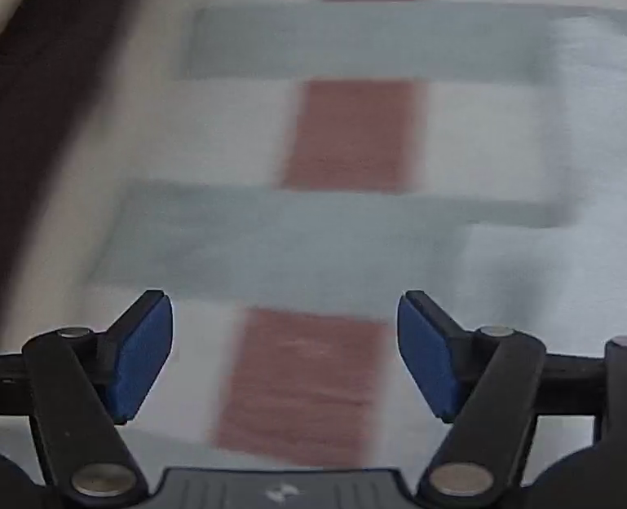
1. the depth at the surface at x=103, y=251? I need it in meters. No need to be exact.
0.27 m
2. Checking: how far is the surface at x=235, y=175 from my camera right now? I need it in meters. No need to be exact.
0.28 m
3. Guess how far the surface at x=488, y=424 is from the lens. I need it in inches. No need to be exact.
3 in
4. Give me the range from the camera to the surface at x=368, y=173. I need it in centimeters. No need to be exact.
27 cm
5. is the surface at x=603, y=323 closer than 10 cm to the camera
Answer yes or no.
no
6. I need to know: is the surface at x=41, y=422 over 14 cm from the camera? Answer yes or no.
no
